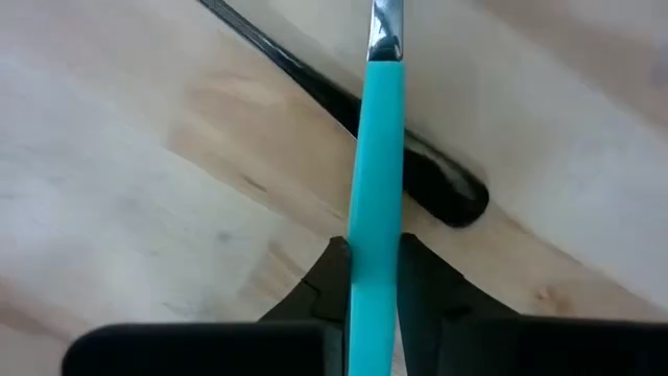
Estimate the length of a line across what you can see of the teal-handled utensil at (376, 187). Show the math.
Physical size: about 1.4 cm
Endpoints: (352, 186), (401, 189)
Apparent size = sqrt((401 - 352)^2 + (189 - 186)^2) = 49 px
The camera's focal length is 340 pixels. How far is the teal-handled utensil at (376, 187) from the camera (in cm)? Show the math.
Distance from the camera = focal length * physical size / apparent size = 340 * 1.4 / 49 = 9.7 cm
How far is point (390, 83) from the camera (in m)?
0.089
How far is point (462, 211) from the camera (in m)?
0.114
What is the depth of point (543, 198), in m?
0.111
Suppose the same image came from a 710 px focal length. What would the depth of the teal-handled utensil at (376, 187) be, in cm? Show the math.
Distance from the camera = focal length * physical size / apparent size = 710 * 1.4 / 49 = 20.3 cm
